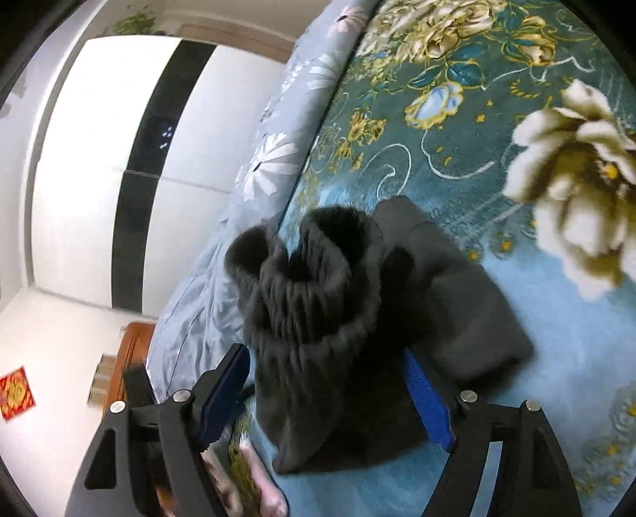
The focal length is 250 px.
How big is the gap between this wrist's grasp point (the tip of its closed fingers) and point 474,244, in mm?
137

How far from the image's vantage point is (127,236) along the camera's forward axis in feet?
4.287

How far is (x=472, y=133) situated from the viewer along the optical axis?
16.3cm

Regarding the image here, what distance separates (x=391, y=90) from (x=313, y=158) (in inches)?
9.15

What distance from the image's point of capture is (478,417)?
0.192 feet

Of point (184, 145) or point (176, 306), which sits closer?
point (176, 306)

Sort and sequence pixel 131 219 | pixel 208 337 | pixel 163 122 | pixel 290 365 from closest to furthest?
pixel 290 365
pixel 208 337
pixel 163 122
pixel 131 219

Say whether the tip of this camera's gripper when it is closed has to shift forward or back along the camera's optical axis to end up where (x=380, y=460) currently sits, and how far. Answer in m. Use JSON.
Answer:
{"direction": "forward", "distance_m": 0.063}

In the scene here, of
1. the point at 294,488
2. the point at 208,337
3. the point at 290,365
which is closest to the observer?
the point at 290,365

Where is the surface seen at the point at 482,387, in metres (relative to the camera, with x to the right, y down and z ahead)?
(0.112, 0.075, 0.133)

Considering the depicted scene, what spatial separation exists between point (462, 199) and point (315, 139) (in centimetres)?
41.1

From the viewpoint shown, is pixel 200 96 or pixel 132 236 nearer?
pixel 200 96

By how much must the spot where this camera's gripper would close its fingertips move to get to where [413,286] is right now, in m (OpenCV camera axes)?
(0.059, -0.032, 0.026)

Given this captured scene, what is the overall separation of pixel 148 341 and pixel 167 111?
1.467 m

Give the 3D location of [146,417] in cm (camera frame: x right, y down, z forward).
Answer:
(-6.4, 5.0, 6.2)

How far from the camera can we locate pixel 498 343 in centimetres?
10.7

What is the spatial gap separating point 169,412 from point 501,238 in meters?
0.211

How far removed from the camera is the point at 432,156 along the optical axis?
207 mm

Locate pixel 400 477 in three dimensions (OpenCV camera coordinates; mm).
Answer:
(74, 189, 171)

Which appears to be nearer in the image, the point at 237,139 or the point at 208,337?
the point at 208,337

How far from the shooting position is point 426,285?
15.1cm

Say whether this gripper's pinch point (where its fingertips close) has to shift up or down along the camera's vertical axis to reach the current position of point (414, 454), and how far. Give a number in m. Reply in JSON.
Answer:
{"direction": "down", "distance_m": 0.119}

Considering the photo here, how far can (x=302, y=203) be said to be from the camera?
47.5 cm

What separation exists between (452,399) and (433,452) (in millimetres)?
141

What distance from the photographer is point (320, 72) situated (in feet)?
1.310

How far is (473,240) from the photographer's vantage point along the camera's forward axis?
164mm

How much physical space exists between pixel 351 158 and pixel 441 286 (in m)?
0.277
